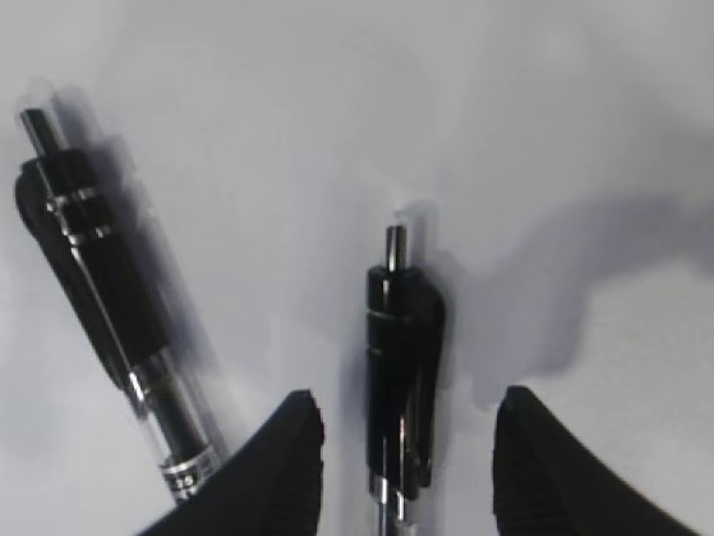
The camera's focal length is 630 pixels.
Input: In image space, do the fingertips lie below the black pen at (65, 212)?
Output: Yes.
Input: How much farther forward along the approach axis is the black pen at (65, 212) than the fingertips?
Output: 1.6 cm.
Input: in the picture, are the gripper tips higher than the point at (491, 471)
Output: Yes.
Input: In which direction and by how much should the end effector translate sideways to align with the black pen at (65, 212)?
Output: 6.3 cm to the left.
